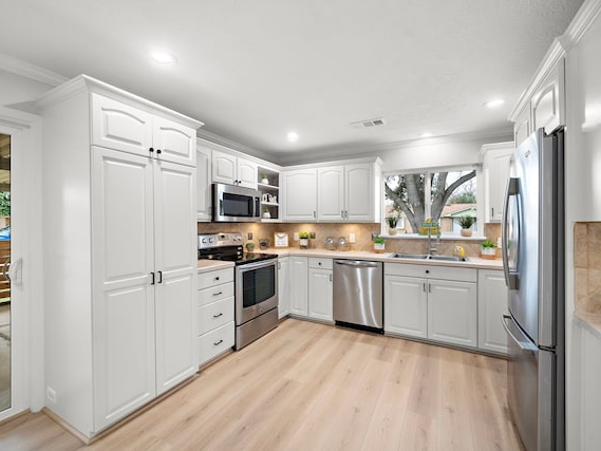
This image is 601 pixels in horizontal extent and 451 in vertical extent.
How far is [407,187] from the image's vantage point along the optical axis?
4.01m

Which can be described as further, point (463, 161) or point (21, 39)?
point (463, 161)

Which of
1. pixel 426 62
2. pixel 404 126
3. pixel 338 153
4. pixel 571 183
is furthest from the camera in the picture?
pixel 338 153

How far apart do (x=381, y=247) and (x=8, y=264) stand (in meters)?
3.72

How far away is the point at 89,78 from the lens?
1.67m

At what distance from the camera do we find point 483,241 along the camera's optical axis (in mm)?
3379

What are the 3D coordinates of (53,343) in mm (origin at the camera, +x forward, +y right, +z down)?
(2001, -1758, 844)

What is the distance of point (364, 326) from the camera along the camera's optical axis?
3.49m

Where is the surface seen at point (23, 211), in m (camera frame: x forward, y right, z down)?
(2.02, -1.98, -0.10)

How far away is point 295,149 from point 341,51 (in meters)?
2.55

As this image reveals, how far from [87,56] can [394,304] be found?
3565 mm

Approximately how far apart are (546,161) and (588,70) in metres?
0.41

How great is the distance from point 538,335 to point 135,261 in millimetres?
2485

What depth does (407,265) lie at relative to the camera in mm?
3168

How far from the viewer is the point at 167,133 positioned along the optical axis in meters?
2.19

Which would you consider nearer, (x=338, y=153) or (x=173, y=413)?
(x=173, y=413)

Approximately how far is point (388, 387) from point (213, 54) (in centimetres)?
287

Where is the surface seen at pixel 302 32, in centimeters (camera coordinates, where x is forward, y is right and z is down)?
(165, 1, -116)

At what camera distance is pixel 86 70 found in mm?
2044

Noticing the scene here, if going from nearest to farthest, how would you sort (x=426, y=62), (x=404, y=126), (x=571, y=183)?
(x=571, y=183) → (x=426, y=62) → (x=404, y=126)

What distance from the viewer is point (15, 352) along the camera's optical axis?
6.60 feet

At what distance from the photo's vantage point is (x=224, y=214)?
322cm

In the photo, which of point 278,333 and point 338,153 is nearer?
point 278,333
